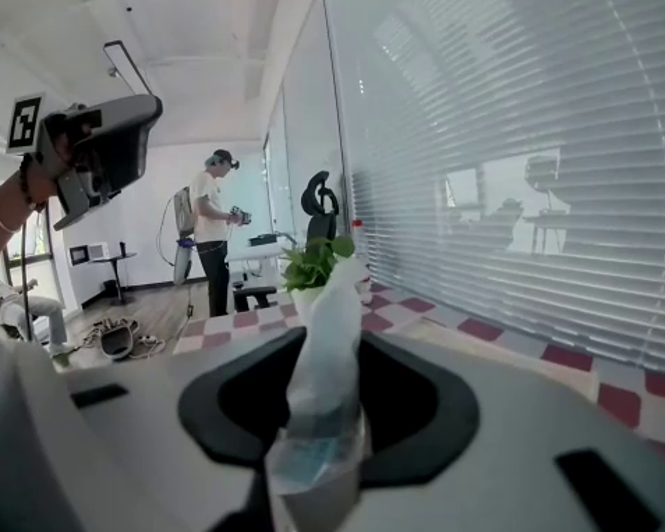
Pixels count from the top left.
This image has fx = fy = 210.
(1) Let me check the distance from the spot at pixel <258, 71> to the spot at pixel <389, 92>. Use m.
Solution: 3.318 m
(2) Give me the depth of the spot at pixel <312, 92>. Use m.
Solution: 0.989 m
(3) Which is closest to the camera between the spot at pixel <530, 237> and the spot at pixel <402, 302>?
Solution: the spot at pixel <530, 237>
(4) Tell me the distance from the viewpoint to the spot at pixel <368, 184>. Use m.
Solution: 0.748 m
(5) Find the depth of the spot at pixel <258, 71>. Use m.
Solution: 2.324 m
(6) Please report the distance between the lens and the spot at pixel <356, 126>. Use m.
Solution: 0.713 m
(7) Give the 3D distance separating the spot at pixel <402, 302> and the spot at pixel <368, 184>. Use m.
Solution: 0.453 m
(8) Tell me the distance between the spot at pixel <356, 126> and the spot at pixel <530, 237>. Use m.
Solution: 0.711 m
